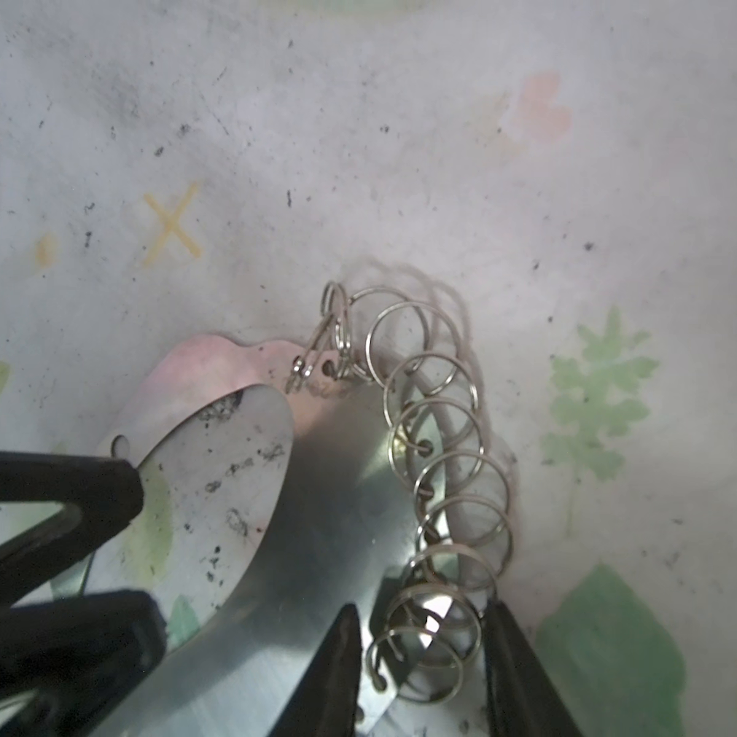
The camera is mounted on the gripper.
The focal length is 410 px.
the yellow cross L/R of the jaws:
left
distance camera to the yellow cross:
14cm
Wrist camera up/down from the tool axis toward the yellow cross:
up
